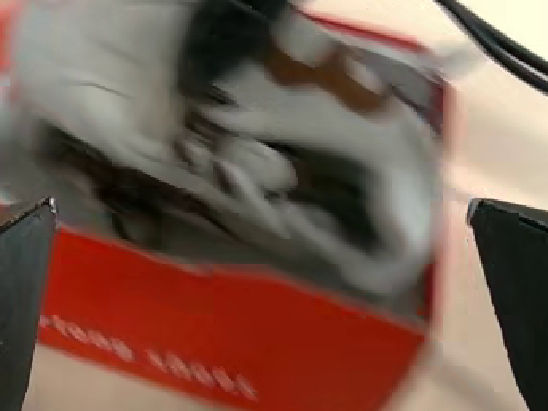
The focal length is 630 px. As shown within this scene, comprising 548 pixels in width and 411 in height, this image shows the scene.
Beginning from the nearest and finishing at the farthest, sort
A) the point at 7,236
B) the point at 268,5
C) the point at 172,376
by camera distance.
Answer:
the point at 7,236
the point at 268,5
the point at 172,376

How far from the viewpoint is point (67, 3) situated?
0.196 meters

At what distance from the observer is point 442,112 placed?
0.919 ft

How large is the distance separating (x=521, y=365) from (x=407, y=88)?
0.220m

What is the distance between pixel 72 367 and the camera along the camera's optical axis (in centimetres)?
24.1

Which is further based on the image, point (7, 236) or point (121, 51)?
point (121, 51)

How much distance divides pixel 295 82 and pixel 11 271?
127 millimetres

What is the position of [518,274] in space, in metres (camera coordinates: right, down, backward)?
(0.035, 0.010, -0.094)

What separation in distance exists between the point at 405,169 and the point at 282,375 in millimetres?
79

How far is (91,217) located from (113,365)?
0.059 m

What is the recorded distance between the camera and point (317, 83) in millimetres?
191

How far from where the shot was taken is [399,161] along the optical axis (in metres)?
0.191

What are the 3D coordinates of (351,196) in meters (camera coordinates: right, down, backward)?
(0.023, -0.003, -0.196)

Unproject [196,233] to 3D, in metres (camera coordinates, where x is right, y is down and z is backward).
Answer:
(-0.028, 0.010, -0.225)

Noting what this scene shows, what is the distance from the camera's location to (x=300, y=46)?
19.1 centimetres

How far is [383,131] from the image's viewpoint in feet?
0.628

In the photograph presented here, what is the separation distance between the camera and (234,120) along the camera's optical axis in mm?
189

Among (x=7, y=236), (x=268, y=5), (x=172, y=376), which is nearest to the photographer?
(x=7, y=236)

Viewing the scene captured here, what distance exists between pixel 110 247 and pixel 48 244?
0.279 feet

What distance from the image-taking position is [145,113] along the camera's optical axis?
0.194 meters

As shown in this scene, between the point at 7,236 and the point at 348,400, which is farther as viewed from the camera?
the point at 348,400
